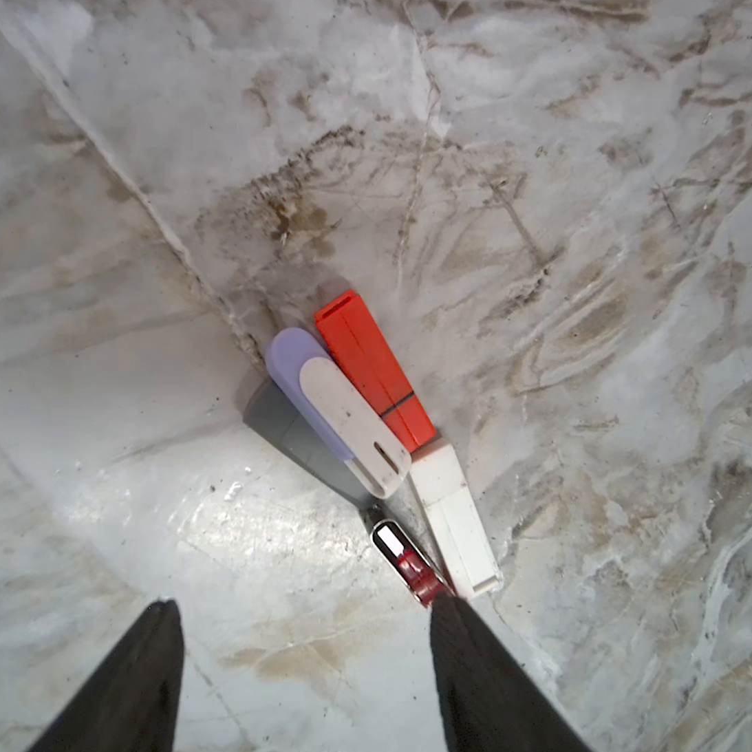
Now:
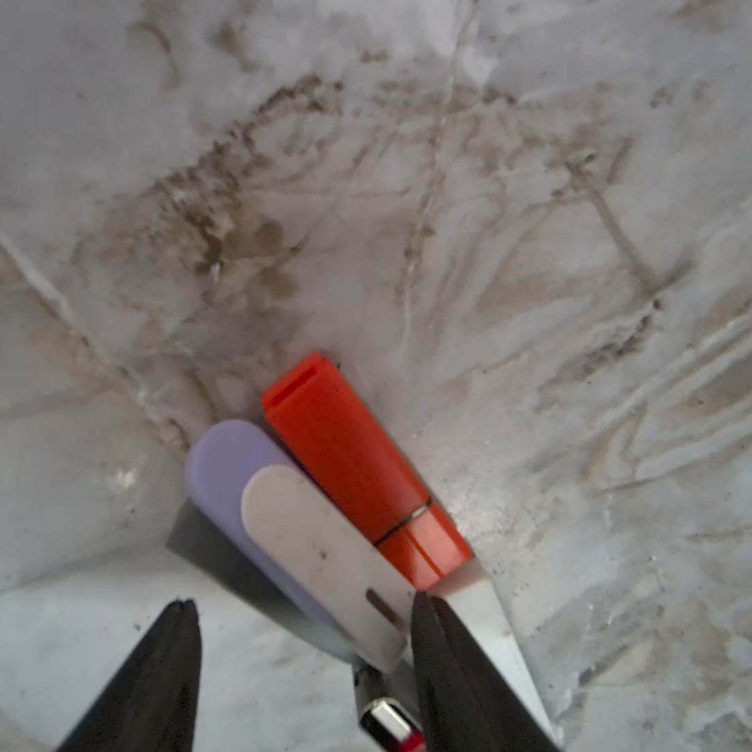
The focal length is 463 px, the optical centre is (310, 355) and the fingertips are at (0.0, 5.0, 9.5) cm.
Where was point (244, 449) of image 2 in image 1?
[303, 343]
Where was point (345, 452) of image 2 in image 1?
[363, 353]
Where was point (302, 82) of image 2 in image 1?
[341, 129]
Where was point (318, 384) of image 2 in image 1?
[350, 307]
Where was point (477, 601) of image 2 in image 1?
[445, 463]
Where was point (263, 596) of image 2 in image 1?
[304, 458]
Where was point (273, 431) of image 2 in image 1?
[319, 337]
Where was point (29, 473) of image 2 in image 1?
[150, 369]
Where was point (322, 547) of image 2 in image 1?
[347, 409]
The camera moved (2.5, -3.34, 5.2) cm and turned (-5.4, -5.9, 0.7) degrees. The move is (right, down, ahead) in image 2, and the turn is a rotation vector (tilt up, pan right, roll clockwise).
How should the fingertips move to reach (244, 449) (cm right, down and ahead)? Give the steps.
In image 1: (303, 343)
Lens distortion: small
With the camera's turn undone = (303, 343) rotated by (5.4, 5.9, -0.7) degrees = (351, 299)
Disparity in y = 299 − 449 = -150 px
Pixels from centre = 299 − 355 = -56 px
Depth = (focal length × move down − pixels from centre × move ahead) ÷ disparity = (463 × (-3.34) − (-56) × 5.2) ÷ (-150) = (-1546.42 − (-291.2)) ÷ (-150) = -1255.22 ÷ (-150) = 8.4 cm
Right of the camera = (x − centre x) × depth ÷ focal length = (244 − 310) × 8.4 ÷ 463 = -1.2 cm
Down from the camera = (y − centre y) × depth ÷ focal length = (449 − 355) × 8.4 ÷ 463 = 1.7 cm
Offset = (right, down, depth) − fingertips = (-1.2, 1.7, 8.4) − (0.0, 5.0, 9.5) = (-1.2, -3.3, -1.1) cm
Would the fingertips close on that exact spot? no
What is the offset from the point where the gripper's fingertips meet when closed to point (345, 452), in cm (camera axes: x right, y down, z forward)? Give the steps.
In image 1: (363, 353)
Lens distortion: small
With the camera's turn undone = (363, 353) rotated by (5.4, 5.9, -0.7) degrees = (412, 308)
Disparity in y = 308 − 452 = -144 px
Pixels from centre = 308 − 355 = -47 px
Depth = (focal length × move down − pixels from centre × move ahead) ÷ disparity = (463 × (-3.34) − (-47) × 5.2) ÷ (-144) = (-1546.42 − (-244.4)) ÷ (-144) = -1302.02 ÷ (-144) = 9.0 cm
Right of the camera = (x − centre x) × depth ÷ focal length = (345 − 310) × 9.0 ÷ 463 = 0.7 cm
Down from the camera = (y − centre y) × depth ÷ focal length = (452 − 355) × 9.0 ÷ 463 = 1.9 cm
Offset = (right, down, depth) − fingertips = (0.7, 1.9, 9.0) − (0.0, 5.0, 9.5) = (0.7, -3.1, -0.5) cm
Would the fingertips close on that exact spot? no
